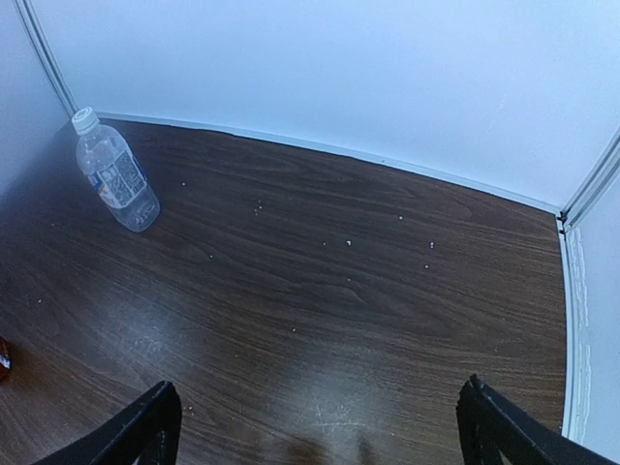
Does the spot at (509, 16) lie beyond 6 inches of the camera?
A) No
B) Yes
B
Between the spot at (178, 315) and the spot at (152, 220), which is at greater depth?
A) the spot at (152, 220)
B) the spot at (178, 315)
A
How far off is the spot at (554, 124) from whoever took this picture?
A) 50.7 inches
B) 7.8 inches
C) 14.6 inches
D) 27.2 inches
C
